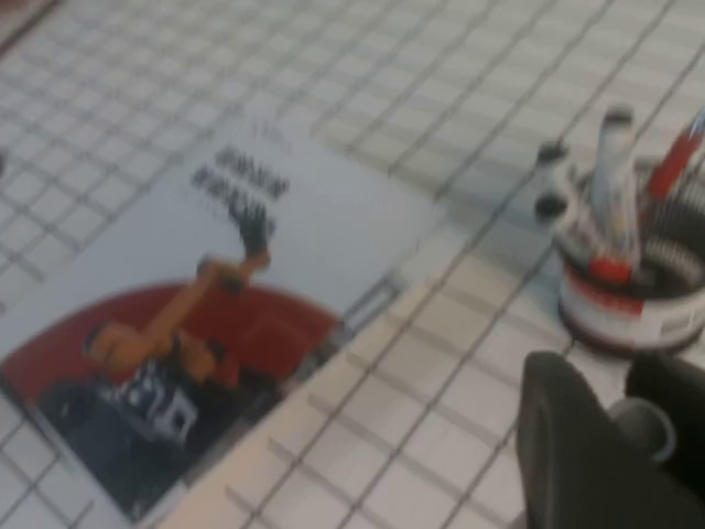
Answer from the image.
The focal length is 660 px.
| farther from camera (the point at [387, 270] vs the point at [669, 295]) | The point at [387, 270]. |
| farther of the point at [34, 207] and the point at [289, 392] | The point at [34, 207]. |
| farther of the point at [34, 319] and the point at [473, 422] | The point at [34, 319]. |
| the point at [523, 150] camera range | 0.51 m. |
